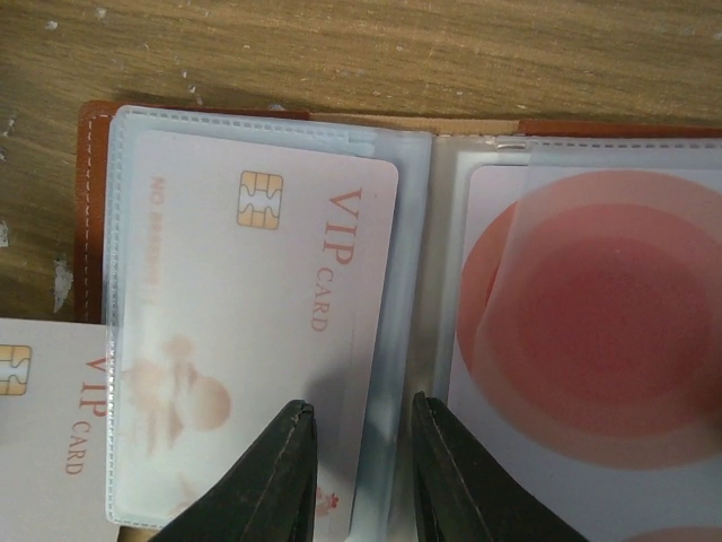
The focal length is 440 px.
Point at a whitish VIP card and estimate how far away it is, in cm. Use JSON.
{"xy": [260, 242], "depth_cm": 9.1}
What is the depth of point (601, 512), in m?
0.088
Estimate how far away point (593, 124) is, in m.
0.089
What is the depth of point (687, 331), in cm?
8.3
